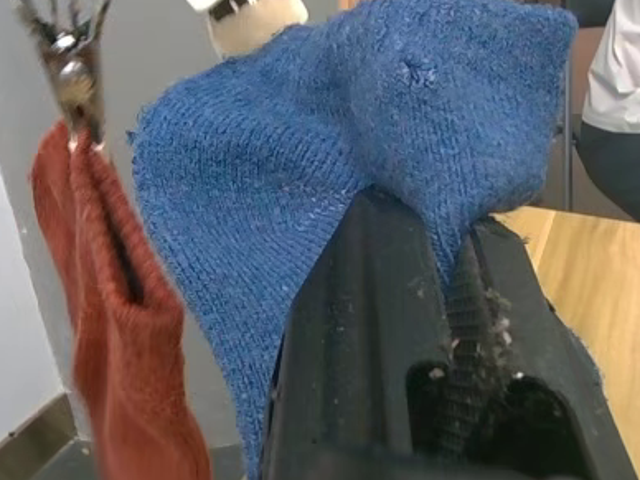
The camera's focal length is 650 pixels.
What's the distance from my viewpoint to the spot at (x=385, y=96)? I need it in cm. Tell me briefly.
About 9.2 centimetres from the camera.

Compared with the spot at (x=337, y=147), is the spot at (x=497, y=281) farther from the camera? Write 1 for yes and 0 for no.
0

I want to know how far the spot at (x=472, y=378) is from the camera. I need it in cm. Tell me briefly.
About 6.6 centimetres from the camera.

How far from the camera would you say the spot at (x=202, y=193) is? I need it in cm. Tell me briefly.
The depth is 11.0 centimetres.

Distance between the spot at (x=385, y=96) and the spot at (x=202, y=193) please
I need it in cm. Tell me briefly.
About 3.7 centimetres.

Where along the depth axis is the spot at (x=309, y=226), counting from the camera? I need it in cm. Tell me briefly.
I'd estimate 10.5 centimetres.

